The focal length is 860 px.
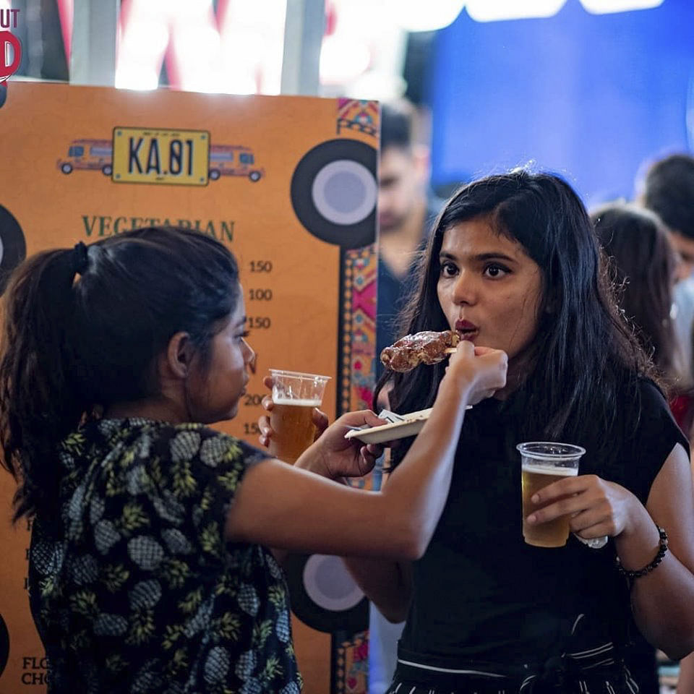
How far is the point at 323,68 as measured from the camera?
220 inches

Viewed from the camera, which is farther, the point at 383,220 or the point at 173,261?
the point at 383,220

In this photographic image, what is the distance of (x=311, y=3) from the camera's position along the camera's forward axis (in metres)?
2.93

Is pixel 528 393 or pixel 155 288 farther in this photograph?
pixel 528 393

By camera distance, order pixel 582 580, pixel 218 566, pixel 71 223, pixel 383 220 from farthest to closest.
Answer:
pixel 383 220, pixel 71 223, pixel 582 580, pixel 218 566

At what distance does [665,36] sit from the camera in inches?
215

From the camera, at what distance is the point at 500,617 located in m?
1.88

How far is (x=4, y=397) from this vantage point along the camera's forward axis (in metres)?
1.77

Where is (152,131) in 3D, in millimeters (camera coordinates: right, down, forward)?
(-589, -650, 2611)

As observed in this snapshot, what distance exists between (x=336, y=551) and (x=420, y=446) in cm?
24

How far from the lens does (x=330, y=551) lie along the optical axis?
152 centimetres

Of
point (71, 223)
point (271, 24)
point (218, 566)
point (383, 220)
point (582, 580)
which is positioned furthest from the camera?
point (383, 220)

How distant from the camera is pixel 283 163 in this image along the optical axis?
2.65 m

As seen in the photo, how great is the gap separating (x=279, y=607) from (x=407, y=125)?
3.97 metres

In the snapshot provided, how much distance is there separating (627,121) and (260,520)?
190 inches

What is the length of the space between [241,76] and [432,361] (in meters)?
1.88

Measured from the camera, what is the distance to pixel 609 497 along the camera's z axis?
171 cm

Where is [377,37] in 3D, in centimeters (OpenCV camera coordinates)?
(20, -204, 570)

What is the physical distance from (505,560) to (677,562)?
1.17ft

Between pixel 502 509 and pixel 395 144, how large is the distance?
337 centimetres

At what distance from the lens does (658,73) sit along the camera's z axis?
5504 mm

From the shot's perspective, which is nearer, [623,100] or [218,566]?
[218,566]

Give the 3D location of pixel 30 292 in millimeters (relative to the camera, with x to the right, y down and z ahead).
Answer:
(-628, -108, 1711)
